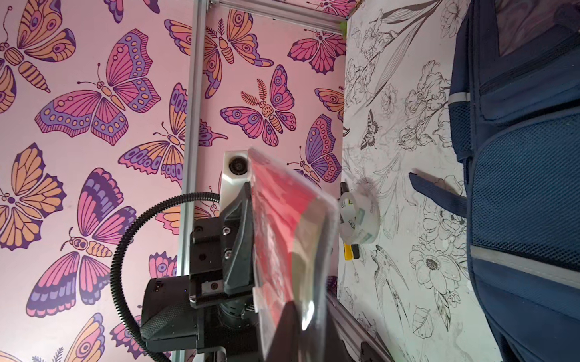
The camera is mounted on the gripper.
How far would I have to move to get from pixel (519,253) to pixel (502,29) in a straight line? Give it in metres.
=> Roughly 0.198 m.
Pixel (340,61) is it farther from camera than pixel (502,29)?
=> Yes.
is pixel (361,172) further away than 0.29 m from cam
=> Yes.
